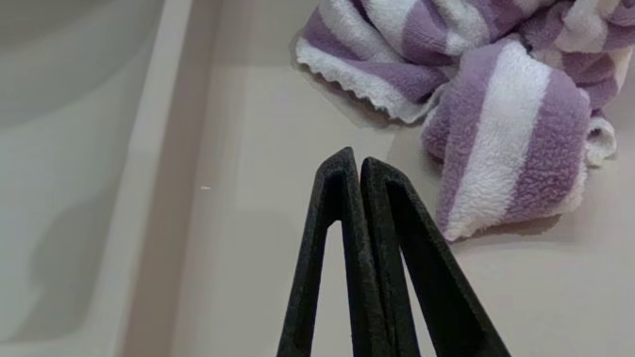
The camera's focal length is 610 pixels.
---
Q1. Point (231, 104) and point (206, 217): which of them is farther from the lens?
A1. Point (231, 104)

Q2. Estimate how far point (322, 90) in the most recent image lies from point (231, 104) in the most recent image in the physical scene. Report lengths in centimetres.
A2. About 5.3cm

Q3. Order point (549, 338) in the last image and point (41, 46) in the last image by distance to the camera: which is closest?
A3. Point (549, 338) in the last image

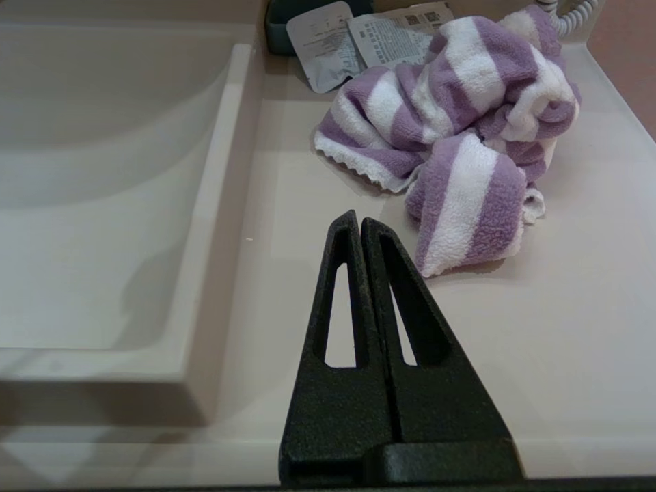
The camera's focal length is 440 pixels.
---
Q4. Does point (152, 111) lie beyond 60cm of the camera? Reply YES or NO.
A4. NO

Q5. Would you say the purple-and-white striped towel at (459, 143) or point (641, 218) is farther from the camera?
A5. Point (641, 218)

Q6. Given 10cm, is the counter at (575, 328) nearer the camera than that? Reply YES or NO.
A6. NO

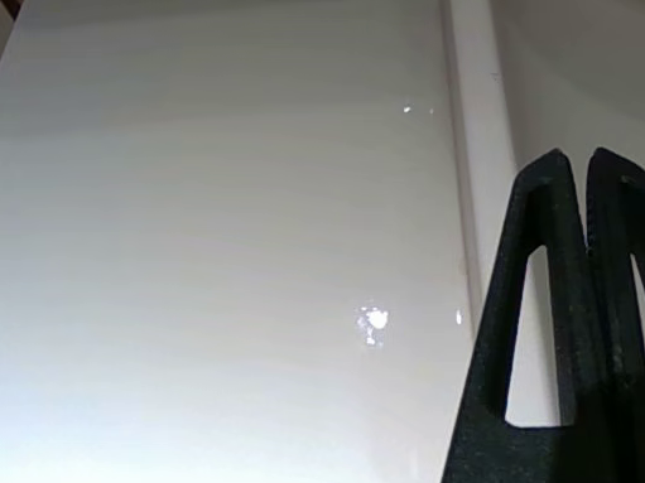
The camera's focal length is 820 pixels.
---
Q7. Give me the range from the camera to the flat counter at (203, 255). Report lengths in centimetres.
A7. About 34.2cm

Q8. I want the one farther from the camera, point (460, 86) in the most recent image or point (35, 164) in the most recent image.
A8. Point (35, 164) in the most recent image

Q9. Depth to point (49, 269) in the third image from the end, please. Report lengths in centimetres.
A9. About 30.1cm

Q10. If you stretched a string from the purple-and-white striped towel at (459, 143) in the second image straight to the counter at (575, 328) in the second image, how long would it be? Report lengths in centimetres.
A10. About 13.9cm

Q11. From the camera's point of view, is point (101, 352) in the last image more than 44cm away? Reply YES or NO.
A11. NO

